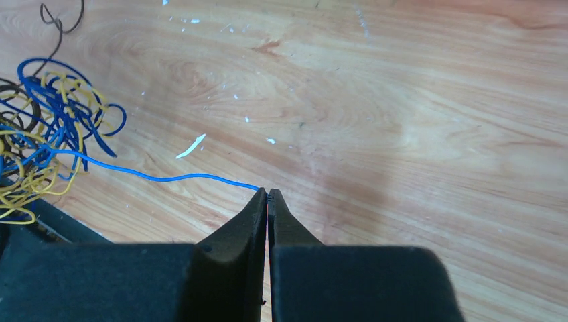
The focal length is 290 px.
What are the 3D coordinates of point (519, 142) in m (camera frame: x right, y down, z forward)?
(0.136, -0.010, 0.162)

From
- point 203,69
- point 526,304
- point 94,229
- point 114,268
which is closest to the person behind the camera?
point 114,268

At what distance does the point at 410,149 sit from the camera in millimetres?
182

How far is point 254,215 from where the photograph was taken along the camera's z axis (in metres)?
0.104

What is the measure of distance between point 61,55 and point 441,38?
355 millimetres

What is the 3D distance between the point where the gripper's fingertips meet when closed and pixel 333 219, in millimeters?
66

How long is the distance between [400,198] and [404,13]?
121 mm

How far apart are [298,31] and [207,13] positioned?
8.4 cm

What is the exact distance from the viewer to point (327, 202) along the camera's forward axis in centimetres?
19.8

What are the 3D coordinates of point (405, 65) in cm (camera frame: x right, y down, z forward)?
(8.0, -6.1, 18.5)

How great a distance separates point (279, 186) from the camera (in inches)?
8.29

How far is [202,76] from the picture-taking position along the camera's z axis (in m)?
0.238

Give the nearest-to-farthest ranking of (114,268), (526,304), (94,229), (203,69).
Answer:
1. (114,268)
2. (526,304)
3. (203,69)
4. (94,229)

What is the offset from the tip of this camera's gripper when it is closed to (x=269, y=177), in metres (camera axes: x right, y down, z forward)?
(-0.003, -0.006, 0.064)

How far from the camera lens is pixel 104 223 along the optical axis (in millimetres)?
269

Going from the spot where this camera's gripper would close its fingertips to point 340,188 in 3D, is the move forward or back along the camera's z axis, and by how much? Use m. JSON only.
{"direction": "forward", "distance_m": 0.046}

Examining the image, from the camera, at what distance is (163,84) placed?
252mm

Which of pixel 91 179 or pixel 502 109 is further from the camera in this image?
pixel 91 179

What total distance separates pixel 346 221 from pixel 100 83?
26.3 cm

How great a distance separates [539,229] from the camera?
158mm

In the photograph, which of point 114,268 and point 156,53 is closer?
point 114,268

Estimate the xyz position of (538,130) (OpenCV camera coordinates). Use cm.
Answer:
(14.4, -1.6, 16.0)

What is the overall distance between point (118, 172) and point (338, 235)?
0.678 ft

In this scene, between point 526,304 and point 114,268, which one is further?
point 526,304

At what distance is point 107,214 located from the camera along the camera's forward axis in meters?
0.268

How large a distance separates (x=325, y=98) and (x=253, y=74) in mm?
60

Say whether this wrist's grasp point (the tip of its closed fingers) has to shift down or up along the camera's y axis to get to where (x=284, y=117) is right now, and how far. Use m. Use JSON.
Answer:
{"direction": "up", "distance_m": 0.050}
